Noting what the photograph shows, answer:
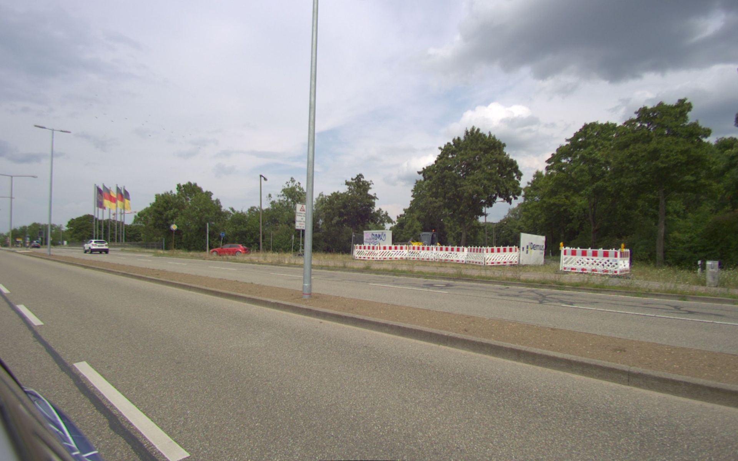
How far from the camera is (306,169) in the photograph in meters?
8.25

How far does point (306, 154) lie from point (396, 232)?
67.0 m

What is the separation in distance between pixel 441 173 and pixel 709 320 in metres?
35.7

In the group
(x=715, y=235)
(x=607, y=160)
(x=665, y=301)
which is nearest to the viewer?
(x=665, y=301)

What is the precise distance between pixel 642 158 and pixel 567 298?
916 inches

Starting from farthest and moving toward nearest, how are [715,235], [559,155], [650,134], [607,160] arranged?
[559,155], [607,160], [650,134], [715,235]

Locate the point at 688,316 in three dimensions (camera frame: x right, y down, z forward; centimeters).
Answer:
(623, 163, 733)

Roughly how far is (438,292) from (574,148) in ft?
120

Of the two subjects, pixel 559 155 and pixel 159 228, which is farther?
pixel 159 228

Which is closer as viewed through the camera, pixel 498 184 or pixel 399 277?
pixel 399 277

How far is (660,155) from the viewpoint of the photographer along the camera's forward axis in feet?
86.2

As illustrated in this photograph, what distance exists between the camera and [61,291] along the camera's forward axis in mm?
11578

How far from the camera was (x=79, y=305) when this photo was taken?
880 centimetres

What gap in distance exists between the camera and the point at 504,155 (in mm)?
40469

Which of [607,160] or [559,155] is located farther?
[559,155]

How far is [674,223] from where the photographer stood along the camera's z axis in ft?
96.8

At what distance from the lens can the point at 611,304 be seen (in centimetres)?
904

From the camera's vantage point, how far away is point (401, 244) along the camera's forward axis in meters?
32.5

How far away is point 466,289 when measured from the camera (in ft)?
40.0

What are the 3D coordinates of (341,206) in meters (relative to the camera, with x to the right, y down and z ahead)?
(-2.57, -2.71, 46.03)

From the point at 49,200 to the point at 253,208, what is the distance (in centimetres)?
3205

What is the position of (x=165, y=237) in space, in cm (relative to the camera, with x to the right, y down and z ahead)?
(-2951, 118, 5720)

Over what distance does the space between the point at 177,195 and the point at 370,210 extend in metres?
31.4
